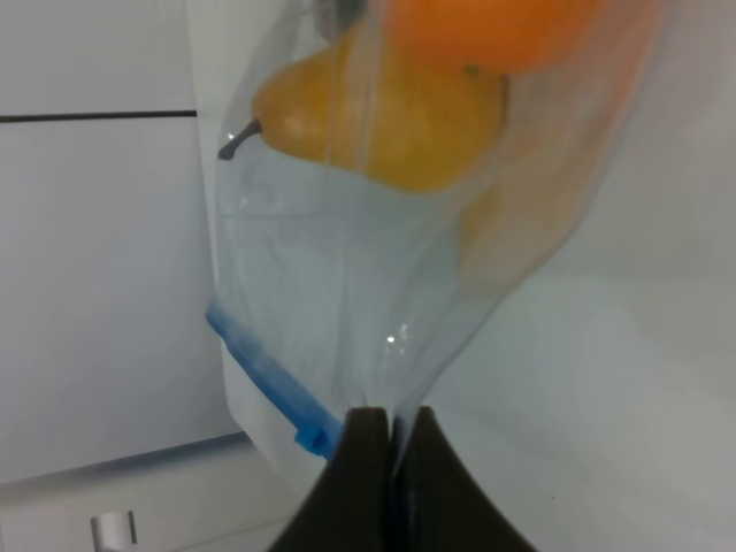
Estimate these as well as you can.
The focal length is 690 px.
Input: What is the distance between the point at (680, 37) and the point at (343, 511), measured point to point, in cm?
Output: about 17.5 centimeters
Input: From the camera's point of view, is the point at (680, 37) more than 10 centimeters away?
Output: yes
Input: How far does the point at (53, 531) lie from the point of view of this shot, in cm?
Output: about 108.6 centimeters
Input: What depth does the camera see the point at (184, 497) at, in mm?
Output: about 1185 millimeters
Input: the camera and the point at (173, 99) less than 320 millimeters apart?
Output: no
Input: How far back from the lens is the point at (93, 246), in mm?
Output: about 724 millimeters
